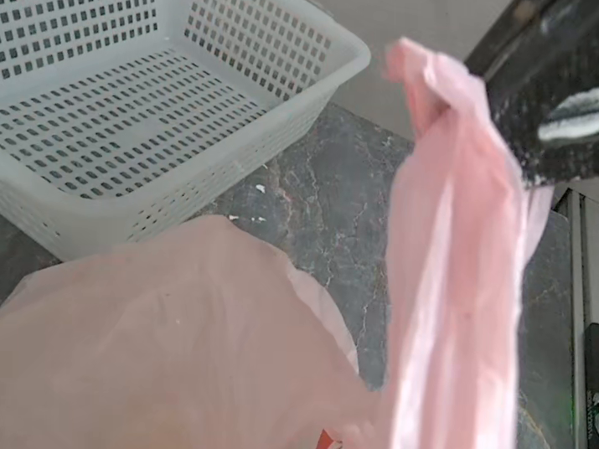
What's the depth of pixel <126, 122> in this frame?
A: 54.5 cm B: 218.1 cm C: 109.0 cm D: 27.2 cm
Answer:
A
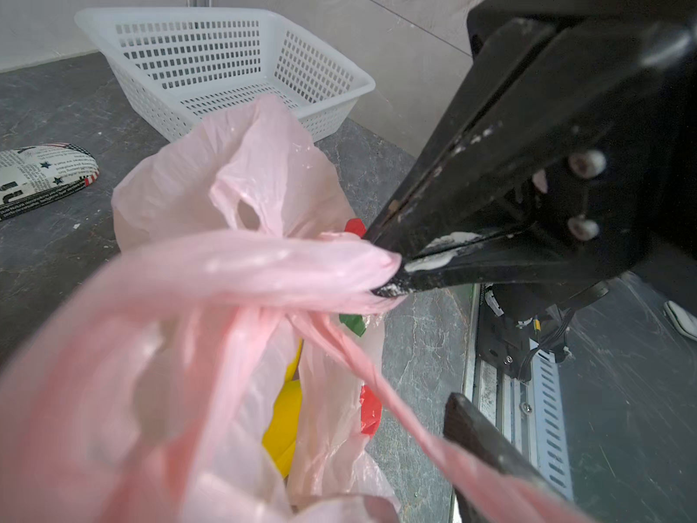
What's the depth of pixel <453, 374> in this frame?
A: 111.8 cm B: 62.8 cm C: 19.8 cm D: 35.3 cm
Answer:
D
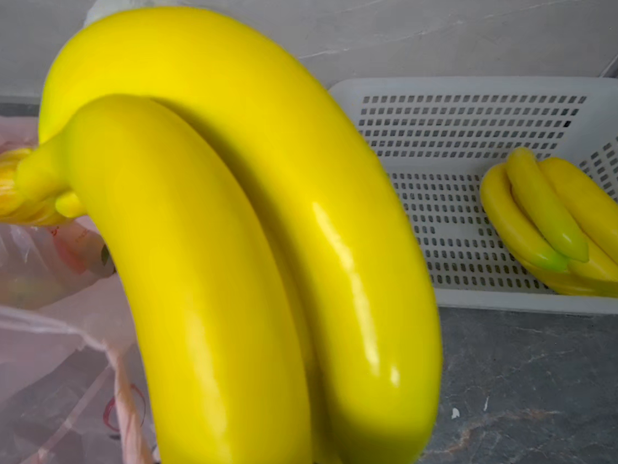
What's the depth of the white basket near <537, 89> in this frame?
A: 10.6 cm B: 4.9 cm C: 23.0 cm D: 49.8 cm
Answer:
D
